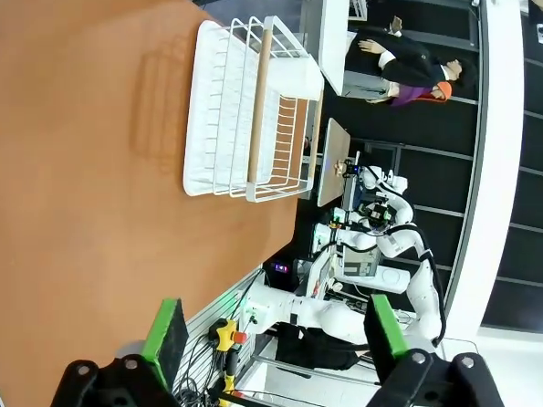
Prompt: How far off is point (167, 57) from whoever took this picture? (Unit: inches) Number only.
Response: 17.8

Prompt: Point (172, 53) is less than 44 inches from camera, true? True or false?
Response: True.

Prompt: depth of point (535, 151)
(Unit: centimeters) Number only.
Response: 369.8

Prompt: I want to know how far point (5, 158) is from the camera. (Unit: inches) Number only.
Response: 9.5

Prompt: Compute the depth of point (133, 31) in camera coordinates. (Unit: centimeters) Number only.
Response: 37.2

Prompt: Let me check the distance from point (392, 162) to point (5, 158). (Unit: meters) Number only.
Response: 5.052

